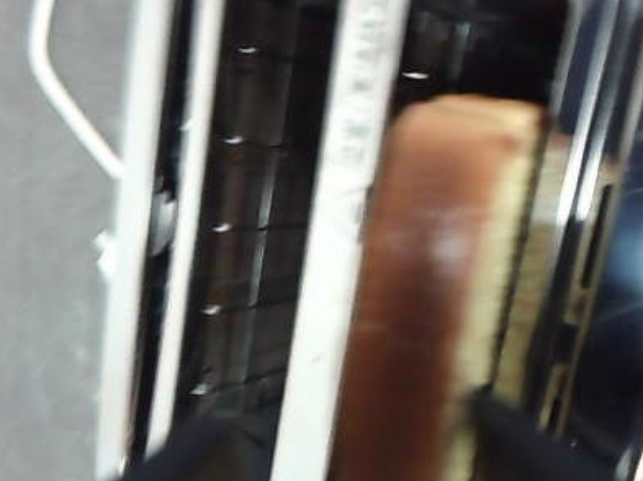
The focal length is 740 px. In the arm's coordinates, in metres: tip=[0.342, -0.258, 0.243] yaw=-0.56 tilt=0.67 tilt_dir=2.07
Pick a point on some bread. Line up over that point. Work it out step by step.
Bread: at (450, 211)
Spot straight below the gripper: (401, 424)
Error right in the picture ≈ 0.008 m
Error up in the picture ≈ 0.038 m
Picture right, in the arm's axes = (cos(yaw), sin(yaw)) = (cos(-0.56), sin(-0.56)) = (0.847, -0.531)
Picture up, in the arm's axes = (-sin(yaw), cos(yaw)) = (0.531, 0.847)
Move = error right × picture right + error up × picture up = 0.008 × (0.847, -0.531) + 0.038 × (0.531, 0.847) = (0.027, 0.028) m
Goal = tip + move = (0.342, -0.258) + (0.027, 0.028) = (0.369, -0.230) m
Length of the move = √(0.027² + 0.028²) = 0.039 m
Lined up before the move (within 0.02 m)? 0.039 ≥ 0.02, so no
